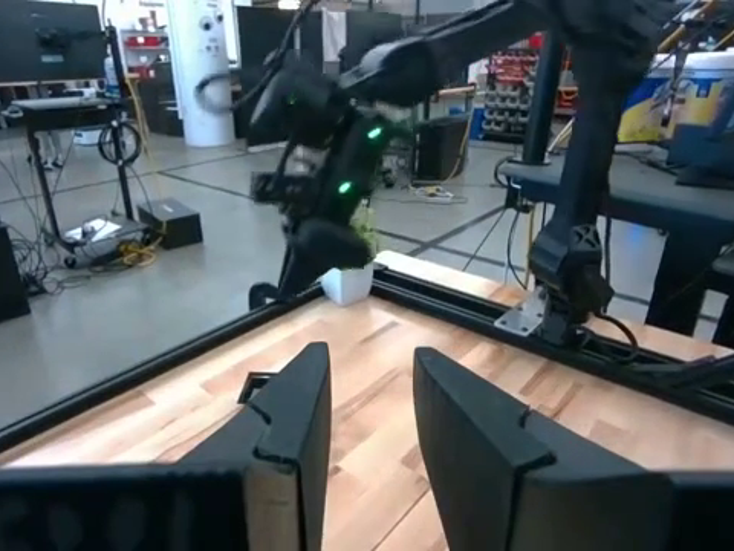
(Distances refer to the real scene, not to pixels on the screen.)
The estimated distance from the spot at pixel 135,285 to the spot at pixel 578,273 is 9 feet.
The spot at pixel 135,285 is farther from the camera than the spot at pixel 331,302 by 7 feet.
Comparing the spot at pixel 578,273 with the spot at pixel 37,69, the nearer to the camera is the spot at pixel 578,273.
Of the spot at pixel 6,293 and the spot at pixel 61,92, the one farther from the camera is the spot at pixel 61,92.
